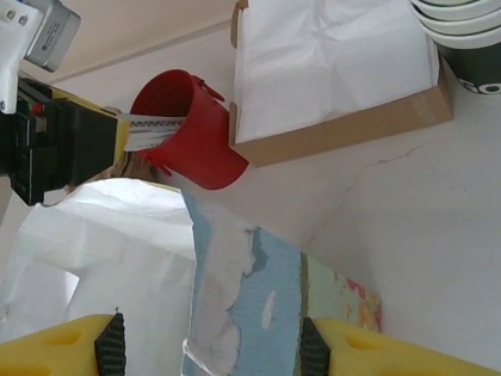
Q1. From the camera's view, is my hand to the right of the red plastic bucket located at (197, 152)?
A1. yes

Q2. Toward the napkin box located at (419, 110): must the red plastic bucket located at (197, 152) shift left or right in the frame?
A2. right

